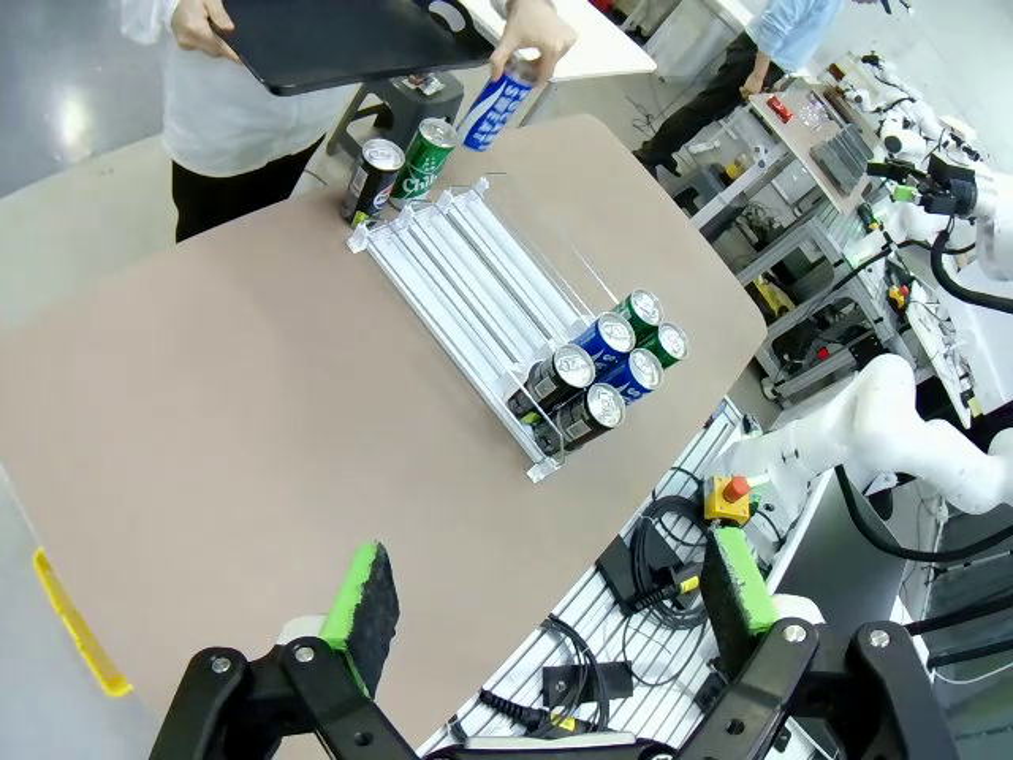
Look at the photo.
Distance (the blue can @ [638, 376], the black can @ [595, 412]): 0.073 metres
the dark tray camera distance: 0.573 metres
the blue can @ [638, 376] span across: 0.059 metres
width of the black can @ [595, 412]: 0.048 metres
